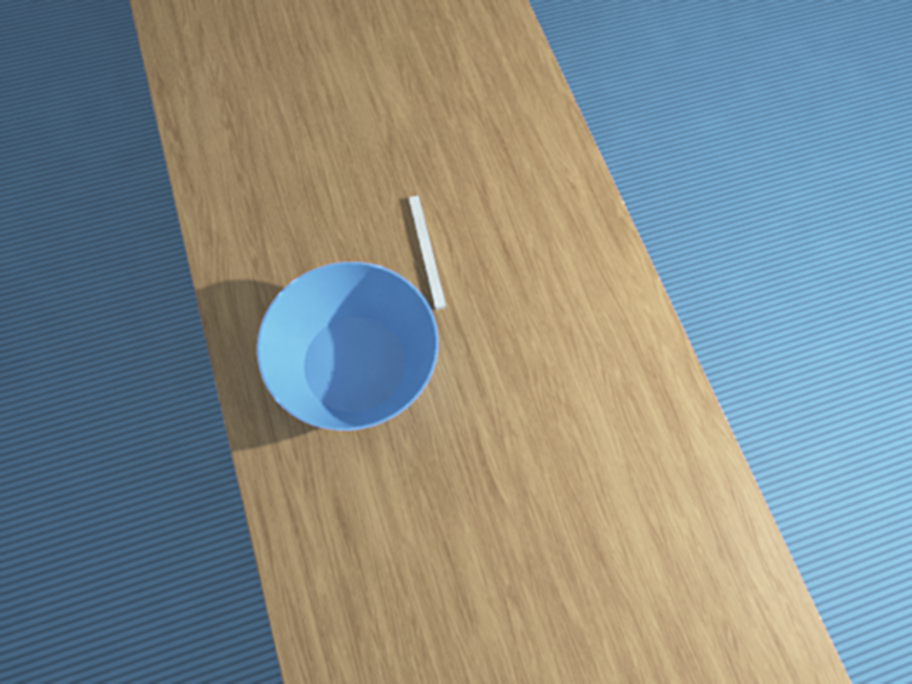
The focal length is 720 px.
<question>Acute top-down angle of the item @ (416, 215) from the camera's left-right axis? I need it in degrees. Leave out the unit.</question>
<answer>77</answer>
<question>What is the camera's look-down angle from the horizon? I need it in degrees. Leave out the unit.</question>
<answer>69</answer>
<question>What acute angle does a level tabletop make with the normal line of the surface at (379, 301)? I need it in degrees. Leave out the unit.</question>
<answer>30</answer>
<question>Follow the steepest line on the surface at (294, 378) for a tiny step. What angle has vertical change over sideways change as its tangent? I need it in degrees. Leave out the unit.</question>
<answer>59</answer>
